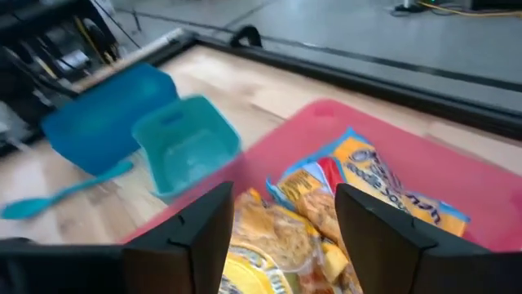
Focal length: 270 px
Question: Does the packets @ 375,181 appear on the left or right relative to the tool tip?
Answer: right

Question: What forward distance along the gripper's axis separates the fingertips from the packets @ 375,181? Round it.
Answer: 9cm

